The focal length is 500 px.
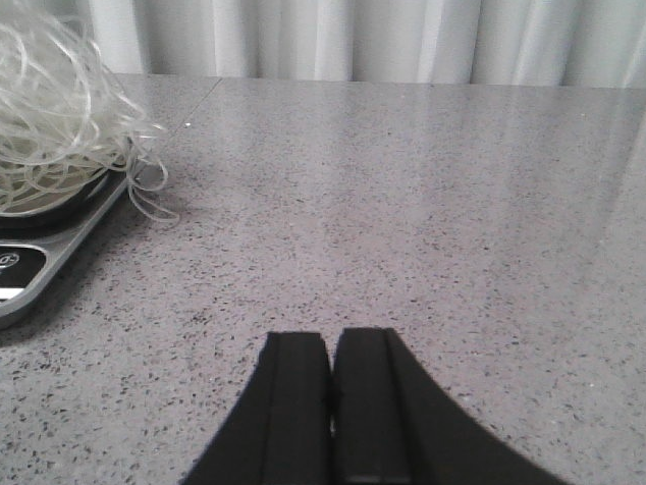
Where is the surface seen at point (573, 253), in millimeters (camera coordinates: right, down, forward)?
(148, 6, 300)

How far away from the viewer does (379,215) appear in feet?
1.10

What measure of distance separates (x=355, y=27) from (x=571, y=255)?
18.65 inches

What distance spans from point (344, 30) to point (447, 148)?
28.1cm

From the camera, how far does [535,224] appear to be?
329 mm

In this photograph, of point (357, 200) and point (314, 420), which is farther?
point (357, 200)

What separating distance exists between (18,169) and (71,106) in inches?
1.75

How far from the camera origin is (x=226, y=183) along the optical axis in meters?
0.37

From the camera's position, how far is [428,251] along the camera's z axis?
0.977ft

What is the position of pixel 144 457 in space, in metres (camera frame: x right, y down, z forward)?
(-0.062, 0.074, 0.176)

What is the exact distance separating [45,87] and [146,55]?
16.94 inches

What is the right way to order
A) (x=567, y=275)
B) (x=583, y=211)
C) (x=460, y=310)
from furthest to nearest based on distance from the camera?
(x=583, y=211) > (x=567, y=275) > (x=460, y=310)

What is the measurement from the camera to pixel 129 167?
1.089ft

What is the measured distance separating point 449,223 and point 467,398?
5.81 inches

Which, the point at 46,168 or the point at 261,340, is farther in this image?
the point at 46,168

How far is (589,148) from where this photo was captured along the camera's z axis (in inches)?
18.10

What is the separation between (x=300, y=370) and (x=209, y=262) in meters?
0.20

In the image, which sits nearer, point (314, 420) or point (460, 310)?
point (314, 420)

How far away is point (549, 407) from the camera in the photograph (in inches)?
7.88

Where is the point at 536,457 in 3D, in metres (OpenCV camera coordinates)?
(0.075, 0.076, 0.180)

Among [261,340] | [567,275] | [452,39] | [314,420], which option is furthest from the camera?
[452,39]

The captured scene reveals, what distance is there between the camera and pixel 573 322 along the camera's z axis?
0.24 metres

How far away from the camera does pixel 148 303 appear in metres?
0.25
